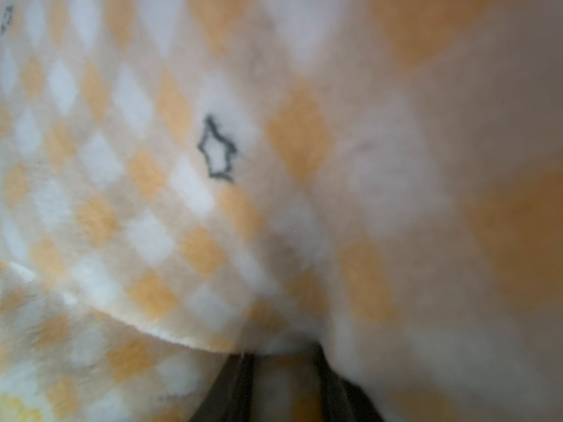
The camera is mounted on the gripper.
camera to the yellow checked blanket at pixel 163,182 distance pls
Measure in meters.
About 0.075m.
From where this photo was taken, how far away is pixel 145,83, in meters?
About 0.071m.
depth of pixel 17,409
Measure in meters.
About 0.093m.
